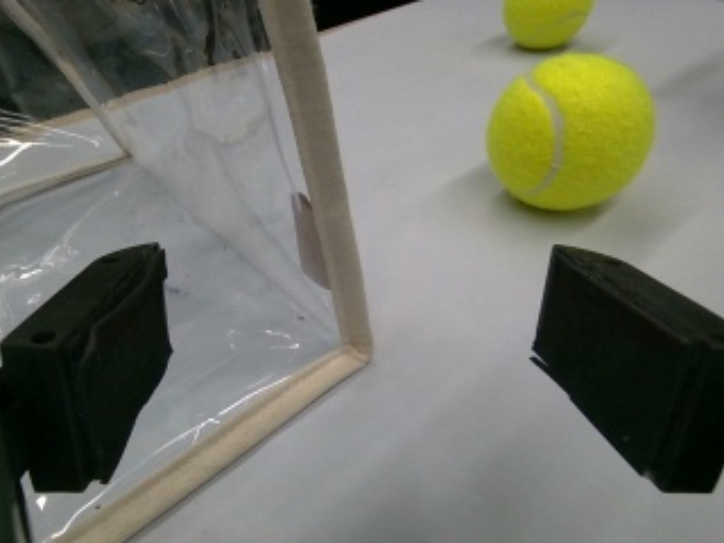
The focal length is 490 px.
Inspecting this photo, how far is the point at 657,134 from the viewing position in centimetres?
30.1

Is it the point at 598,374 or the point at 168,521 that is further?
the point at 168,521

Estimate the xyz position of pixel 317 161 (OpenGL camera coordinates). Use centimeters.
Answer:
(-1.2, 3.0, -13.4)

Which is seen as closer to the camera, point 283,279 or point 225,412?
point 225,412

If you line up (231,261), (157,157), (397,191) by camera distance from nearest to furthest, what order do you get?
1. (231,261)
2. (397,191)
3. (157,157)

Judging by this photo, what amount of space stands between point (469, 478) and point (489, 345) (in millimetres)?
53

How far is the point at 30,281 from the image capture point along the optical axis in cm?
22.4

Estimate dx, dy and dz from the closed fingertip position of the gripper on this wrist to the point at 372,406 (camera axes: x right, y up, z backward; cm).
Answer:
(0.3, -4.2, -5.1)

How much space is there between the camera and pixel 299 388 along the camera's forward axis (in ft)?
0.547

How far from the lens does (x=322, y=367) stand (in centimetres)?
17.4

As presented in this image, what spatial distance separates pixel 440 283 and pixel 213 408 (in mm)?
103

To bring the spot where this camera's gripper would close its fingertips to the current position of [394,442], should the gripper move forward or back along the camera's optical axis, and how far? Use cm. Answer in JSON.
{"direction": "forward", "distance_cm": 4.0}

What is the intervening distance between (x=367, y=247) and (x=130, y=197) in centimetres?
15.3

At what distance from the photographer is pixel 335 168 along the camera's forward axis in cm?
13.7

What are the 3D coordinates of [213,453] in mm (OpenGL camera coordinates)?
(-46, -57, -149)

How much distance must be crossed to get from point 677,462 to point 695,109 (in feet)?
1.062

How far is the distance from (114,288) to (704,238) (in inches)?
9.37

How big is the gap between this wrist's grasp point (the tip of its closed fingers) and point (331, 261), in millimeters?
44

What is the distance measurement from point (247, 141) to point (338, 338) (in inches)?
3.14

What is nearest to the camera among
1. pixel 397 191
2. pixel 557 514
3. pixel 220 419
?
pixel 557 514

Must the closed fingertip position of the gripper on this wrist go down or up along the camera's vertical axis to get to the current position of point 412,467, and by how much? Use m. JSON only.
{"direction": "down", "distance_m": 0.056}

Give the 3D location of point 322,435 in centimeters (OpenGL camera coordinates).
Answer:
(-1.3, -5.2, -15.5)

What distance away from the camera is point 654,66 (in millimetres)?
388

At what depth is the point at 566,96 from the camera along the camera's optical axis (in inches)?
7.97

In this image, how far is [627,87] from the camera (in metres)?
0.206

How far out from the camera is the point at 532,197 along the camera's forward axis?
0.228m

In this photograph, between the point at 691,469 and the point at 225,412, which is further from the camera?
the point at 225,412
